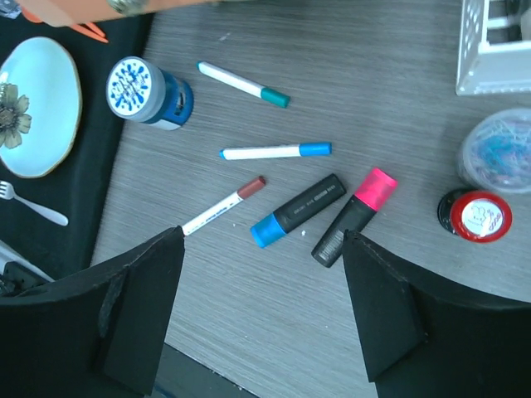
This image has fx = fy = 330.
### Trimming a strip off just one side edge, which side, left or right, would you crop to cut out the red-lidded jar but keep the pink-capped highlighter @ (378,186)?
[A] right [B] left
[A] right

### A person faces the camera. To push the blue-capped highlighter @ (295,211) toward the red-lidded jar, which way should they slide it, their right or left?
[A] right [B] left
[B] left

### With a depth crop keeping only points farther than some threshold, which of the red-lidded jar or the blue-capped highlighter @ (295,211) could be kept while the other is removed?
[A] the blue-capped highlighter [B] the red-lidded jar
[A] the blue-capped highlighter

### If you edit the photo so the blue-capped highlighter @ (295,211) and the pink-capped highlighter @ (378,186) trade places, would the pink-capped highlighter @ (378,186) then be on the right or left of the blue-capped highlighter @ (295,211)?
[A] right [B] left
[B] left

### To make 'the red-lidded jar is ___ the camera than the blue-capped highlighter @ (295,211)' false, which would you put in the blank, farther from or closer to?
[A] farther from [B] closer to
[A] farther from

